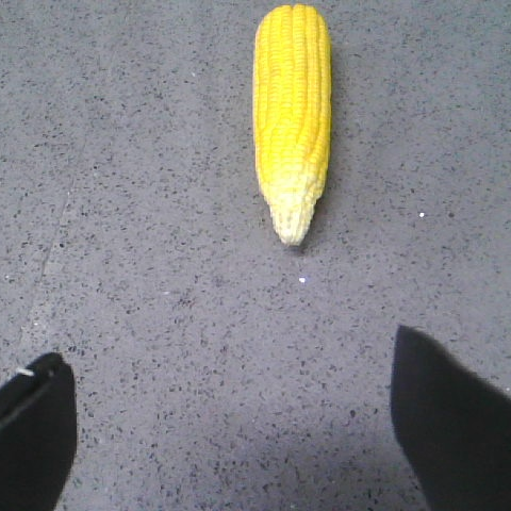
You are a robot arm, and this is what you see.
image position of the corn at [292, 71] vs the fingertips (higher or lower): higher
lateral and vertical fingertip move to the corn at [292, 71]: right: 3.5 cm, up: 5.6 cm
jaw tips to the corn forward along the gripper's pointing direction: 24.1 cm
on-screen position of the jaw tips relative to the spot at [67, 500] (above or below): above
